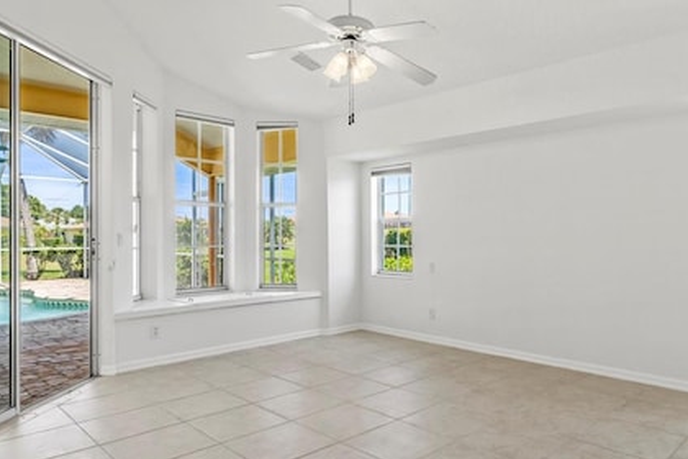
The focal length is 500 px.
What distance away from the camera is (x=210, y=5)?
3.92 metres

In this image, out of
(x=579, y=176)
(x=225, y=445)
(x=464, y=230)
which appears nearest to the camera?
(x=225, y=445)

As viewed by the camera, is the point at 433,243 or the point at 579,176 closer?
the point at 579,176

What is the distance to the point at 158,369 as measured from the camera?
16.0 feet

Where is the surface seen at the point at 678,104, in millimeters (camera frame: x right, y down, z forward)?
(2644, -990, 3650)

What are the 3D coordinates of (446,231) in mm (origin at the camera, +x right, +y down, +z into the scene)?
(1222, 33, 5731)

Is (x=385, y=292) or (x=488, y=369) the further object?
(x=385, y=292)

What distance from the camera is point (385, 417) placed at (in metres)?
3.44

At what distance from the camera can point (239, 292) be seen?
6.23 m

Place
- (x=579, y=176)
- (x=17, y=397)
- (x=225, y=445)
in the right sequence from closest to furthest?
(x=225, y=445) < (x=17, y=397) < (x=579, y=176)

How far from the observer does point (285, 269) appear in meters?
6.51

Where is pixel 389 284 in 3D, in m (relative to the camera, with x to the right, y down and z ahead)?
(0.61, 0.73, 6.47)

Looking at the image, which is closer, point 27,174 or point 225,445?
point 225,445

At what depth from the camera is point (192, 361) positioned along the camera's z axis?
204 inches

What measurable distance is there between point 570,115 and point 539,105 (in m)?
0.32

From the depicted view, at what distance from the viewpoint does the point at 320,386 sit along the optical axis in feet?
13.9

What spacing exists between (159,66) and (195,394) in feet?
11.2

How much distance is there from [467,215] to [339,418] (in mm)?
2912

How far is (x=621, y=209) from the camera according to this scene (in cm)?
423

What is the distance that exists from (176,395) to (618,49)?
177 inches

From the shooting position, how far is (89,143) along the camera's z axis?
4.69 meters

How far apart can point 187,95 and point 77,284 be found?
2.42 m

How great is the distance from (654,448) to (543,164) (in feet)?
9.39
